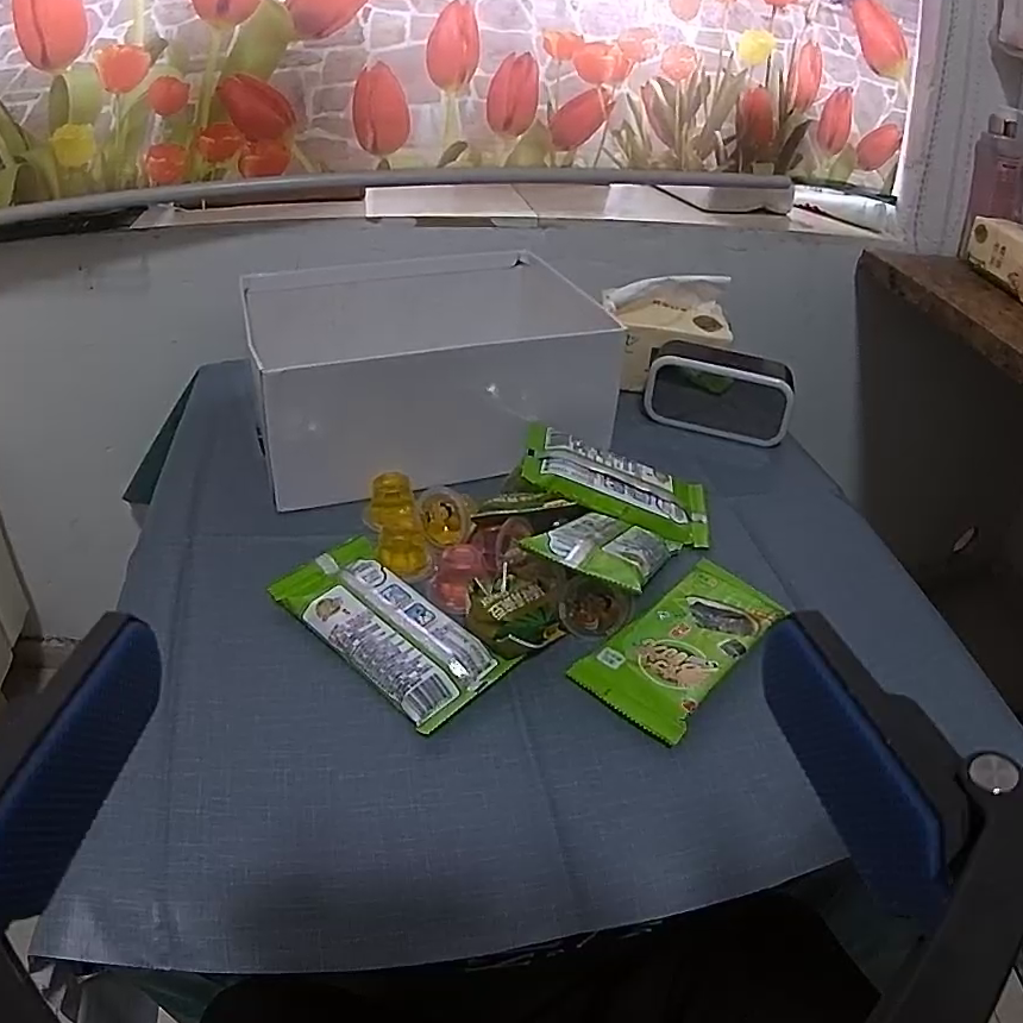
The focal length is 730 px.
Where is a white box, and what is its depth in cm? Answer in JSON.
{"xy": [424, 369], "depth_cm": 51.6}
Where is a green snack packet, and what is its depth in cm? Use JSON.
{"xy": [410, 648], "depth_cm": 40.5}
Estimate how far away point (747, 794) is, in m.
0.34
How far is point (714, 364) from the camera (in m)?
0.63
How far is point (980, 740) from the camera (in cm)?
34.3
